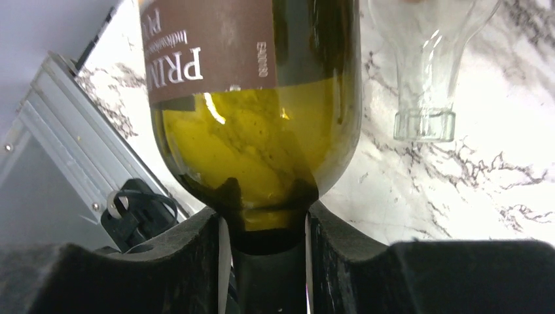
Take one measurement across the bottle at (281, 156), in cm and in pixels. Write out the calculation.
Physical size ≈ 7.0 cm
Edges: (162, 156), (351, 156)
Size in pixels = 351 − 162 = 189 px
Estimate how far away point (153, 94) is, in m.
0.098
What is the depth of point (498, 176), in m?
0.199
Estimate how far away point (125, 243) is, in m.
0.296
